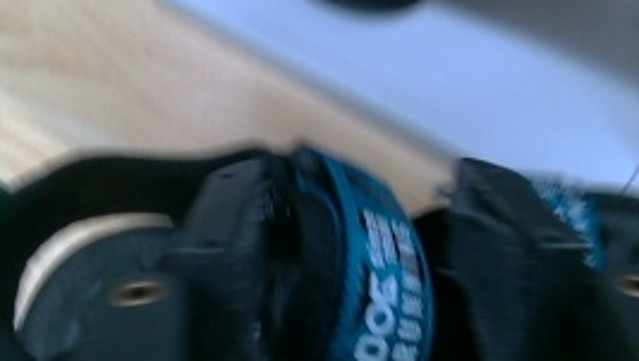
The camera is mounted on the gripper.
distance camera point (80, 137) About 21.2 centimeters.
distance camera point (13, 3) About 25.9 centimeters.
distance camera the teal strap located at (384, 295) About 8.6 centimeters.
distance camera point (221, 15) About 23.0 centimeters.
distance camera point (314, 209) About 9.3 centimeters.
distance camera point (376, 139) About 20.0 centimeters.
